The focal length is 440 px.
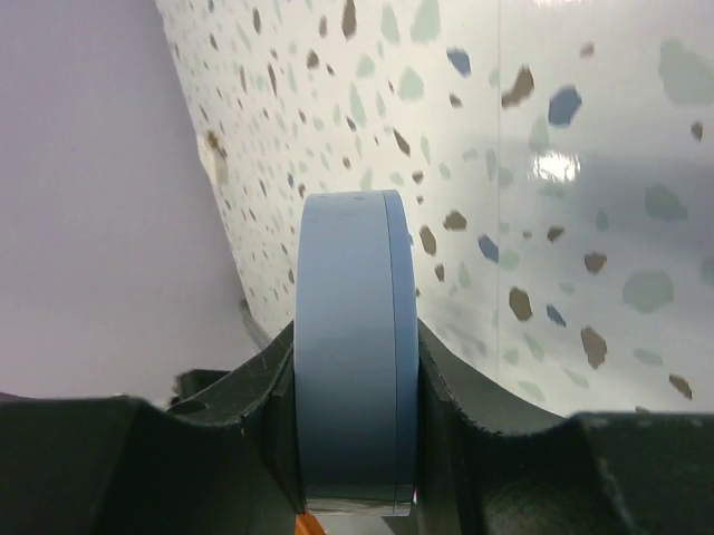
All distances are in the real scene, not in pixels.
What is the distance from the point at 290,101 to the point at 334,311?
0.983 ft

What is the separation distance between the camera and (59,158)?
2.074 feet

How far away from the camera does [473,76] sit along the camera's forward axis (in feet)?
0.641

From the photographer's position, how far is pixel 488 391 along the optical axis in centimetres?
8.3

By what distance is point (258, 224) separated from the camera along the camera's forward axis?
22.34 inches

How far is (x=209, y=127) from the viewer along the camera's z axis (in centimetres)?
59.4

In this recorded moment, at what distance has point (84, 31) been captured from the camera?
1.964 ft

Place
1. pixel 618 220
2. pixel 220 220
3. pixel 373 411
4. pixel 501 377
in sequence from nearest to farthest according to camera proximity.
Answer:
pixel 373 411 < pixel 618 220 < pixel 501 377 < pixel 220 220

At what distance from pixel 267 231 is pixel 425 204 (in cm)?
32.6

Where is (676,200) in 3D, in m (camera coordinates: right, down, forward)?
(0.104, -0.025, 0.145)

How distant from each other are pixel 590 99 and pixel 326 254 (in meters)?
0.116

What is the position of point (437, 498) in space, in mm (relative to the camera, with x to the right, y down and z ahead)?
(15, 46, 90)

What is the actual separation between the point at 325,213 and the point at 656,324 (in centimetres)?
13.5

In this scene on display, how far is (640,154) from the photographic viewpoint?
148mm

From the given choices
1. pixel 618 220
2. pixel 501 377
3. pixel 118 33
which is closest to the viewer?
pixel 618 220

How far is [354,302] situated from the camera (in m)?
0.105

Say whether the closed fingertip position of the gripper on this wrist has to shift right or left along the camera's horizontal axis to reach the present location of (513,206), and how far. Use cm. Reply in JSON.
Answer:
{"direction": "right", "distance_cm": 7.0}

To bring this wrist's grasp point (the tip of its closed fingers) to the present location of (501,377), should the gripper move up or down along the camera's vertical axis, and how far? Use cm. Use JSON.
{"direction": "down", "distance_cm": 4.3}

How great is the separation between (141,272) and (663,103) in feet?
2.551

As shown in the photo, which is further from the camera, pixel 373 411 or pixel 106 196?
pixel 106 196

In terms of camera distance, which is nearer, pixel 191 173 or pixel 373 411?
pixel 373 411

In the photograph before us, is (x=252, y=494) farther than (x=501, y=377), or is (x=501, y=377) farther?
(x=501, y=377)

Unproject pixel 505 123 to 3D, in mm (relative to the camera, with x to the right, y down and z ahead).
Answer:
(61, -66, 190)

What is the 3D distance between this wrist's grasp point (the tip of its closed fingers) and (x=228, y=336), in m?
0.790

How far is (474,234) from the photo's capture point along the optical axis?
0.764ft

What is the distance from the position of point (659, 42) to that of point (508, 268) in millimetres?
114

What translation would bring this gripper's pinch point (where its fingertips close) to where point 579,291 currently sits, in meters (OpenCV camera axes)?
(0.095, -0.010, 0.041)
